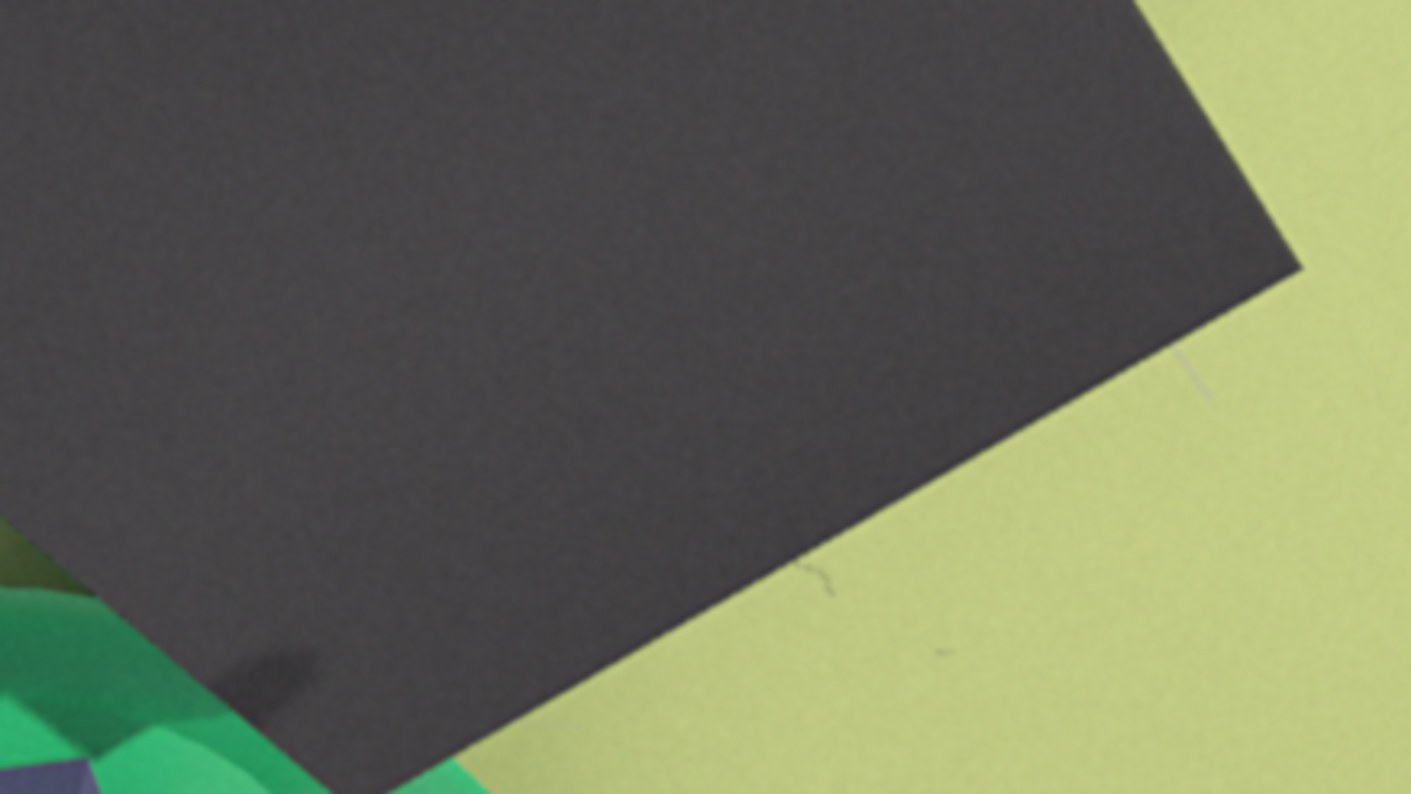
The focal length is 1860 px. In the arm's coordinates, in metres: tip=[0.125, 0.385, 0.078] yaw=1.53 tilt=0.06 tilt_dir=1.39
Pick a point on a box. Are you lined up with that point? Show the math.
Box: at (469, 117)
Going straight down, the gripper lands at: (572, 169)
Error right in the picture ≈ -0.009 m
Error up in the picture ≈ 0.005 m
Picture right, in the arm's axes = (cos(yaw), sin(yaw)) = (cos(1.53), sin(1.53)) = (0.041, 0.999)
Picture up, in the arm's axes = (-sin(yaw), cos(yaw)) = (-0.999, 0.041)
Move = error right × picture right + error up × picture up = -0.009 × (0.041, 0.999) + 0.005 × (-0.999, 0.041) = (-0.005, -0.009) m
Goal = tip + move = (0.125, 0.385) + (-0.005, -0.009) = (0.120, 0.376) m
Distance to move = √((-0.005)² + (-0.009)²) = 0.010 m
Lined up (within 0.02 m)? 0.010 < 0.02, so yes
